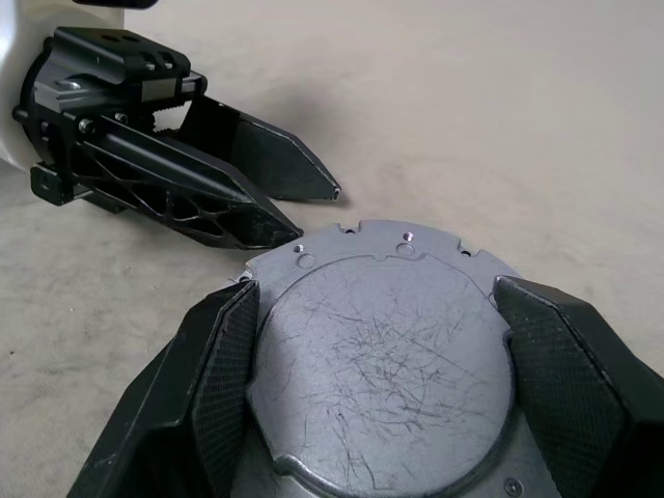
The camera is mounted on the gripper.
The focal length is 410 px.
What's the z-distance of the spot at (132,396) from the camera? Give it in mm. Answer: The depth is 63 millimetres.
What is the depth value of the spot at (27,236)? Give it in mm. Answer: About 152 millimetres from the camera.
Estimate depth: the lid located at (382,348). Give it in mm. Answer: Estimated at 89 millimetres.
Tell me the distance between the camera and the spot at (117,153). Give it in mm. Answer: Estimated at 120 millimetres.
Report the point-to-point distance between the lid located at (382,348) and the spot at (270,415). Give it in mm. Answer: It comes to 27 millimetres.
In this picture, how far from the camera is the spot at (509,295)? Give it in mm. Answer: 93 millimetres from the camera.
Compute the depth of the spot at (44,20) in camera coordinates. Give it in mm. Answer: 125 millimetres or so.
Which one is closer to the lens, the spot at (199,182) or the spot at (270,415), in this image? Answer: The spot at (270,415) is closer.
